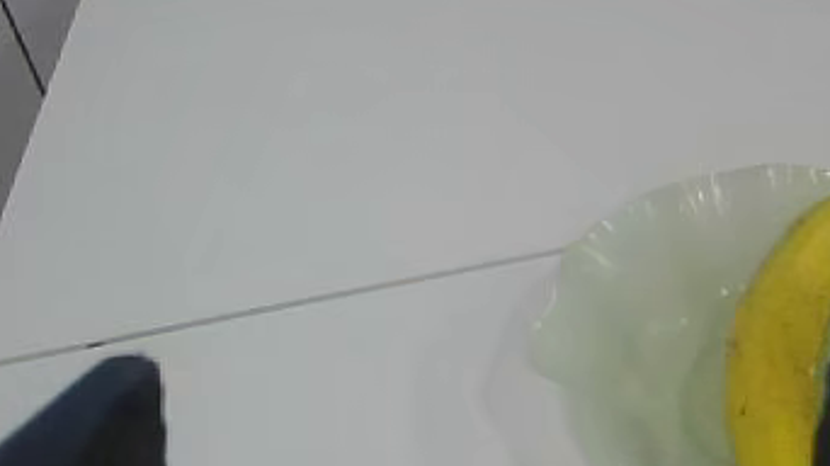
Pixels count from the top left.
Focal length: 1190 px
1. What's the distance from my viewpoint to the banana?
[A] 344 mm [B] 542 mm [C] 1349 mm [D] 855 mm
B
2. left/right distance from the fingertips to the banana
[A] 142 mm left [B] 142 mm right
B
